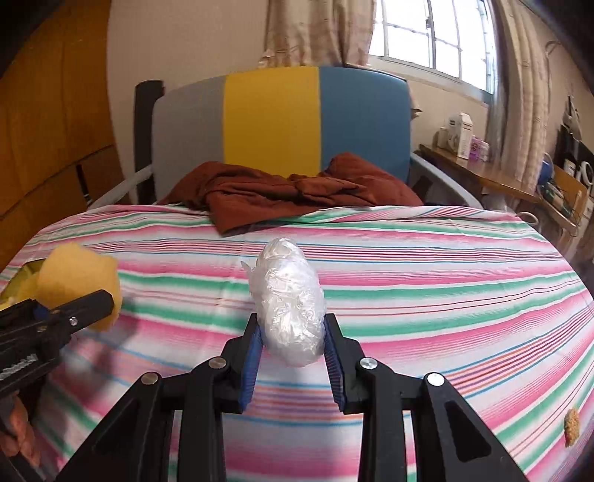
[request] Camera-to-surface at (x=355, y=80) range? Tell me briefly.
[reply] 66.5 cm.
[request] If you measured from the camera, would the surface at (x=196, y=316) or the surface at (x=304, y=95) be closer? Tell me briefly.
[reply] the surface at (x=196, y=316)
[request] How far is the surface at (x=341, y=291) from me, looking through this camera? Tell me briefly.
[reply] Approximately 22.8 cm.
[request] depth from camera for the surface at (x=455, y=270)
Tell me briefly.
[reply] It's 24.7 cm away.
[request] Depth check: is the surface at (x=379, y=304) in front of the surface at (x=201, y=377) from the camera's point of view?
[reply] no
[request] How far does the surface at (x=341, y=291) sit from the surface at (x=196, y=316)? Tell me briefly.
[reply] Close to 14.6 cm.
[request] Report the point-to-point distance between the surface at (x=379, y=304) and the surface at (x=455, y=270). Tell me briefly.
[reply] About 13.8 cm apart.
